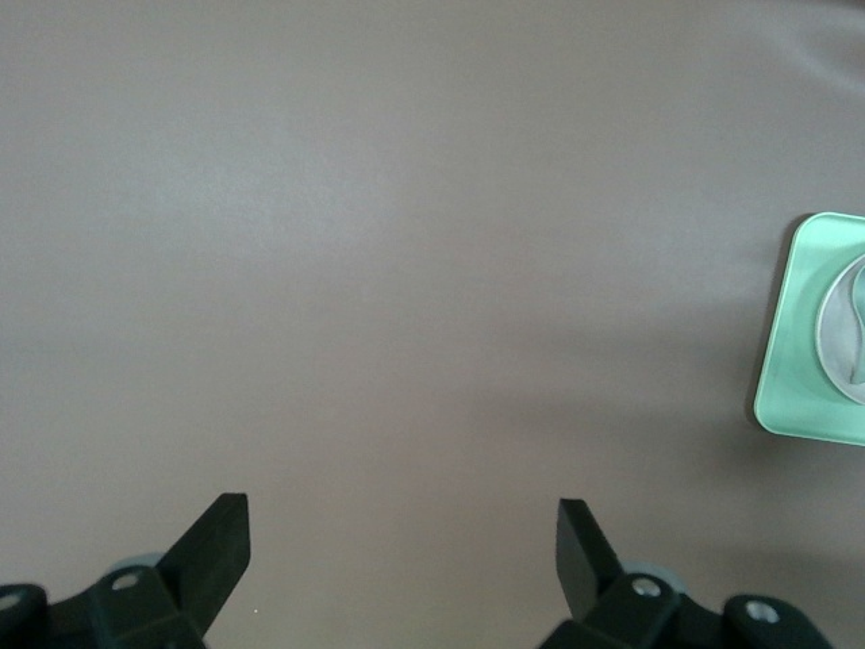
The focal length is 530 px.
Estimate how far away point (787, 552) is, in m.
0.657
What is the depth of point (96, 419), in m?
0.627
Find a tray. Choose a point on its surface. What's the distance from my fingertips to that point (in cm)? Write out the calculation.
Where the fingertips would meet: pixel (403, 528), depth ~ 16.4 cm
Tray: pixel (791, 352), depth ~ 62.1 cm
Ahead = object depth - fingertip depth = 62.1 - 16.4 = 45.7 cm
Right of the fingertips ~ 43.4 cm
Down from the fingertips ~ -3.6 cm
Straight-line distance = sqrt(ahead**2 + right**2 + down**2) = sqrt(45.7**2 + 43.4**2 + (-3.6)**2) = 63.1 cm
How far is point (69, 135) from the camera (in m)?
0.587
